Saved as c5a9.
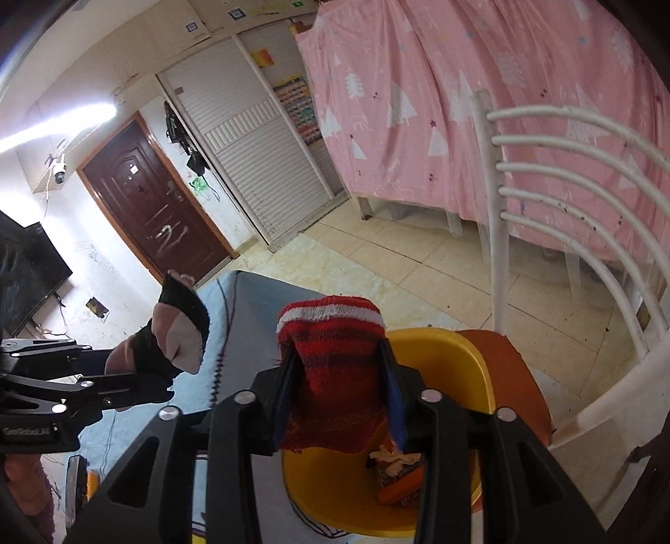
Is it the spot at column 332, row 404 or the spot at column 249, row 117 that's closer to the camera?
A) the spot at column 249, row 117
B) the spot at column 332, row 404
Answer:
B)
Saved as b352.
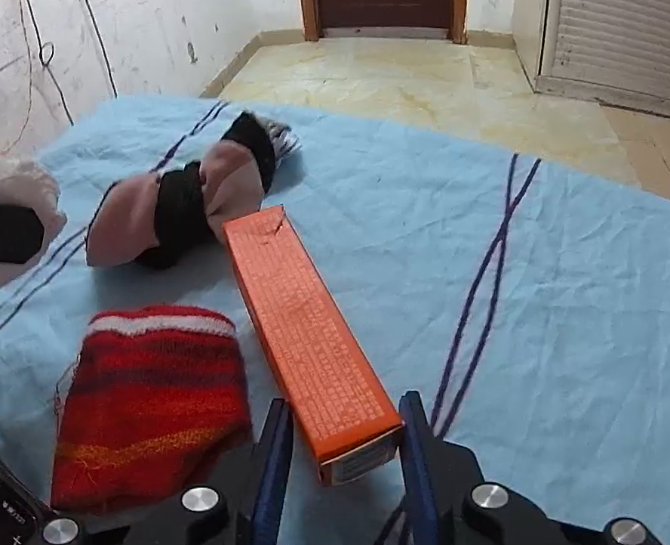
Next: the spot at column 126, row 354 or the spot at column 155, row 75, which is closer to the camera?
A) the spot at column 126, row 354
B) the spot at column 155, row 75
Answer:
A)
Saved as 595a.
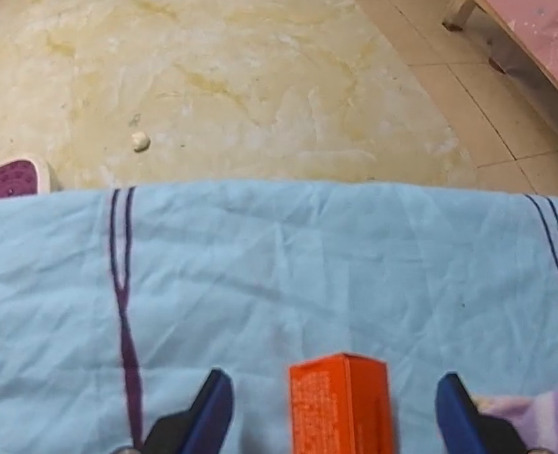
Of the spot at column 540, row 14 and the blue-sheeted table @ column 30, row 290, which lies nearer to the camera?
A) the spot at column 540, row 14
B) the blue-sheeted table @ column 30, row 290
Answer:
B)
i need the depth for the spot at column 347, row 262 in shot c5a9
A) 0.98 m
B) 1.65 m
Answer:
B)
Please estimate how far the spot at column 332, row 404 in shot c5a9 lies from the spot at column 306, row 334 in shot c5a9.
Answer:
0.03 m
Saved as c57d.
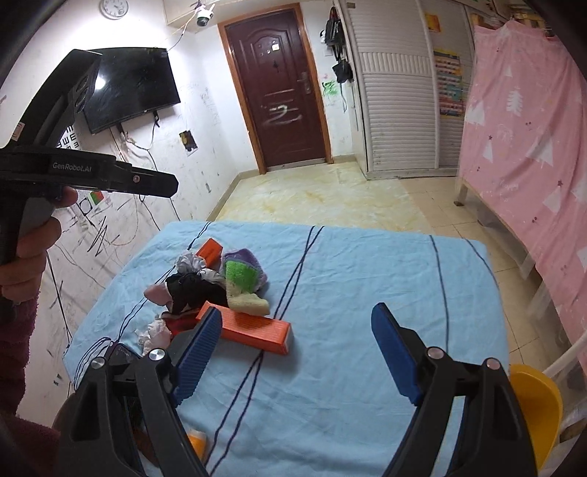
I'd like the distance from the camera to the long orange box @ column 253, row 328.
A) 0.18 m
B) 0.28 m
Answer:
A)
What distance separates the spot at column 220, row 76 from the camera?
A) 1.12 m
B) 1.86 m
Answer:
B)
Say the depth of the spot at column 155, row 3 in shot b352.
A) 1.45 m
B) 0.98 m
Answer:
A)
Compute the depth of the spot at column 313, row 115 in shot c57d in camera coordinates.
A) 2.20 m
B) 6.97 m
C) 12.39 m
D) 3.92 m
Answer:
A)
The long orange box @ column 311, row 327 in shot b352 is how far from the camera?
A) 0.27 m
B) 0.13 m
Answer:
B)
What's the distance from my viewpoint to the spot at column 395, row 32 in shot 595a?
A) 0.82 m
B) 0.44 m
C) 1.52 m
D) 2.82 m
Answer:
C)
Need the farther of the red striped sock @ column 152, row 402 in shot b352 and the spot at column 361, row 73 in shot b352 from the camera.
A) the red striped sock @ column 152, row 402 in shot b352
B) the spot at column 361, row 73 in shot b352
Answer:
B)
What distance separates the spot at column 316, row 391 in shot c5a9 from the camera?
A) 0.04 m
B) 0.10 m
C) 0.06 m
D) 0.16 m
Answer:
B)
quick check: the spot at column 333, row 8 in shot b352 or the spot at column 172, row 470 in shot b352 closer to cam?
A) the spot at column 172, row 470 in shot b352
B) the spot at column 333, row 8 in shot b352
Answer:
A)
